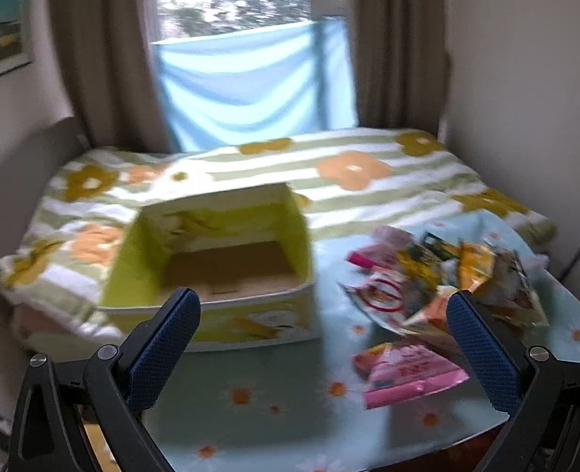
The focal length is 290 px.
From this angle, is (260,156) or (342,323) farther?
(260,156)

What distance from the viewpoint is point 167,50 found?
4.177 feet

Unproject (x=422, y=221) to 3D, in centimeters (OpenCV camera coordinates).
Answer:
(38.5, -3.7, 78.6)

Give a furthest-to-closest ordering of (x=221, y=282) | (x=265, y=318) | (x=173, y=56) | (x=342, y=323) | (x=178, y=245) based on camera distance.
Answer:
(x=173, y=56), (x=178, y=245), (x=221, y=282), (x=342, y=323), (x=265, y=318)

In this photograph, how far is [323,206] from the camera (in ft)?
3.213

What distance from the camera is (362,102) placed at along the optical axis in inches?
54.73

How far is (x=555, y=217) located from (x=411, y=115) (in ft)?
3.276

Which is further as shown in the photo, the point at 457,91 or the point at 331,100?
the point at 331,100

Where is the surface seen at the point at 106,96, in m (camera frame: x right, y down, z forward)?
(-1.058, -0.732, 1.255)

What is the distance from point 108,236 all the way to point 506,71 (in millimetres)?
1653

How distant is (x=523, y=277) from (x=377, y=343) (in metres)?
0.226

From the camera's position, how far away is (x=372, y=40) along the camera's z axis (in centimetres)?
115.1

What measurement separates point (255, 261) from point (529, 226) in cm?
76.0

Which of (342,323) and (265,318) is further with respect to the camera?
(342,323)

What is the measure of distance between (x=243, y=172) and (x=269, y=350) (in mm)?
913

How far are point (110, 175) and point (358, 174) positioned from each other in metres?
1.150

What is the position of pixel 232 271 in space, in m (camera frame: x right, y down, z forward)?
(-0.107, 0.066, 0.532)

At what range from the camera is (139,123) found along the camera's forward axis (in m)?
1.415

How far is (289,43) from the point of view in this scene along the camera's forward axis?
132.7cm

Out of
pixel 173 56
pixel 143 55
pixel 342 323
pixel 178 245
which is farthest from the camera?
pixel 173 56

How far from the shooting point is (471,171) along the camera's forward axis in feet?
3.249

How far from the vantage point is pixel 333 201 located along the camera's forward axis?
0.992m

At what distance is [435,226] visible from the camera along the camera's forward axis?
0.575 meters
